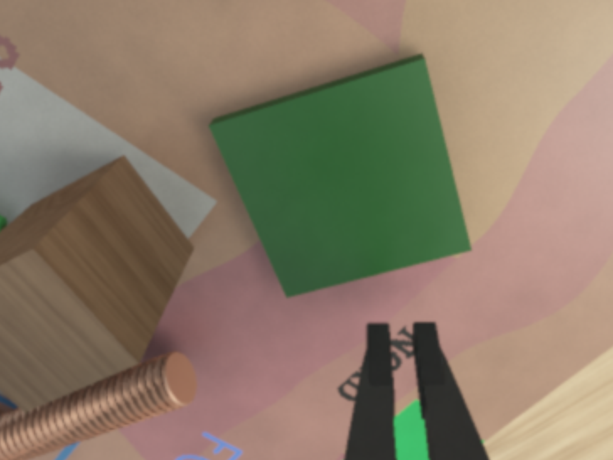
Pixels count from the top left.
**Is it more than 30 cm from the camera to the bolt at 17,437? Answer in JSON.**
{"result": false}

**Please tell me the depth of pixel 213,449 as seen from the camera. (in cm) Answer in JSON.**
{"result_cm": 24.1}

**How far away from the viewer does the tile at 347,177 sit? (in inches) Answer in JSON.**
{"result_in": 6.6}

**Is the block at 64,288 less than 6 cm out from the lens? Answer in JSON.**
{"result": false}

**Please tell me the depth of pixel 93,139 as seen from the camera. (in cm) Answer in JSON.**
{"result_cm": 17.4}

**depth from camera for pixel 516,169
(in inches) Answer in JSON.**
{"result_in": 6.6}

